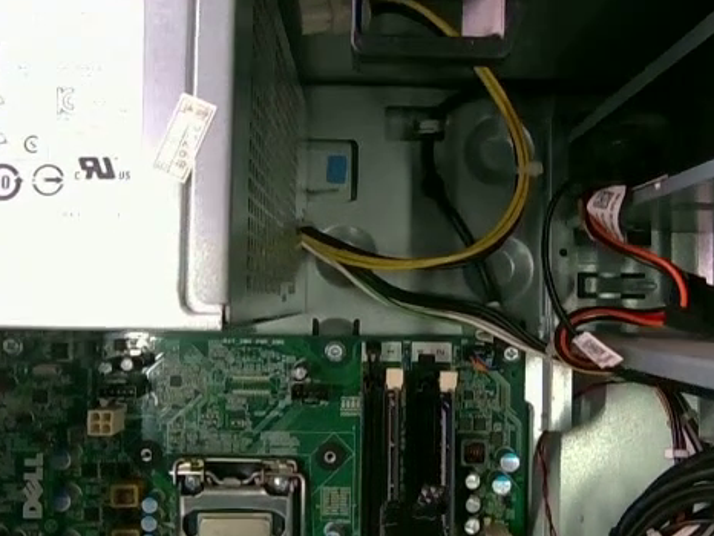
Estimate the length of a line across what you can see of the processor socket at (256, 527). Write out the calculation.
Physical size: about 4.9 cm
Edges: (179, 531), (300, 525)
Size in the image = sqrt((300 - 179)^2 + (531 - 525)^2) = 121 px
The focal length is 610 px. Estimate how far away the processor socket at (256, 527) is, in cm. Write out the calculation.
Distance from the camera = focal length * physical size / size in the image = 610 * 4.9 / 121 = 24.7 cm
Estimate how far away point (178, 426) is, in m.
0.249
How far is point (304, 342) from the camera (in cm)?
25.1
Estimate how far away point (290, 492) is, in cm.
24.6
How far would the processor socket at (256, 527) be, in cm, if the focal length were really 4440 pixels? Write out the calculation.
Distance from the camera = focal length * physical size / size in the image = 4440 * 4.9 / 121 = 179.8 cm
